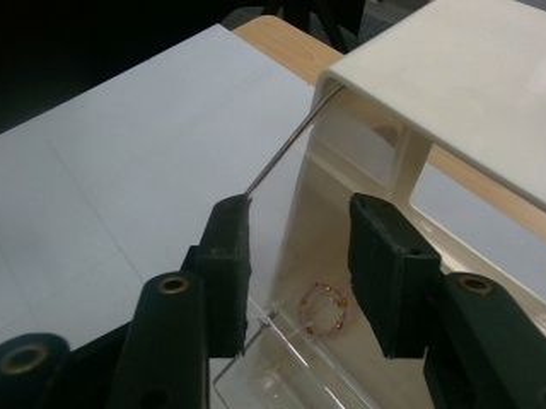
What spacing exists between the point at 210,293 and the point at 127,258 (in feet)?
0.990

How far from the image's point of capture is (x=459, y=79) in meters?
0.093

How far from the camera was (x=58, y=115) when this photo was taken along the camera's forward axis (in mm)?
463

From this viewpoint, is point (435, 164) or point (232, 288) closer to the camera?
point (232, 288)

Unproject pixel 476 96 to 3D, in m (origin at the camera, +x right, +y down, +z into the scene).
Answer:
(0.049, -0.026, 0.090)

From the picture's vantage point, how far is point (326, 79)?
3.89 inches

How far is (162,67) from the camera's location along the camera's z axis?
1.657 ft

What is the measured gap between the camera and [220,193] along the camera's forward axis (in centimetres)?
38.7

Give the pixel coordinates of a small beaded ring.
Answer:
(325, 307)

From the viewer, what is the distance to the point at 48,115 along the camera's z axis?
0.464 m

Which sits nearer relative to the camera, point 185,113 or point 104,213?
point 104,213

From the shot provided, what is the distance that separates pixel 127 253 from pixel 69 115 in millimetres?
226

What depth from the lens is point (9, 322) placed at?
319 mm

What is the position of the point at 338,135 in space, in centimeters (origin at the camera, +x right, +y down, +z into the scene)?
(2.2, -2.3, 12.2)

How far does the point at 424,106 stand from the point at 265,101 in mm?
390

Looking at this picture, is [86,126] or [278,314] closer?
[278,314]

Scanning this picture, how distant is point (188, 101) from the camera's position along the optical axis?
46.6 cm

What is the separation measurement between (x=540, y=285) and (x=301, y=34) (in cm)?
44.7
